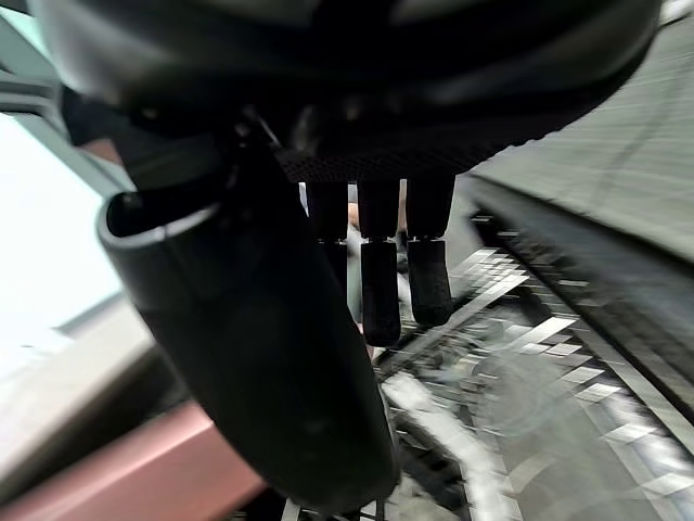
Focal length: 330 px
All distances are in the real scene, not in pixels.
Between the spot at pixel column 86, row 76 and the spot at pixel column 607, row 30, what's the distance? 0.073 m
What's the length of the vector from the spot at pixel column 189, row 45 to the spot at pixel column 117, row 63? 0.012 m
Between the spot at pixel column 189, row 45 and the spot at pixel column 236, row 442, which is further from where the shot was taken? the spot at pixel column 236, row 442
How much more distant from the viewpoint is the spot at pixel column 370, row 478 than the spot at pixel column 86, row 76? 0.029 m
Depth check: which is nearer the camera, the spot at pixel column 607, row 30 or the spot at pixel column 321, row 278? the spot at pixel column 607, row 30
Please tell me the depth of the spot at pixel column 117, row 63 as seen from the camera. 0.045 m
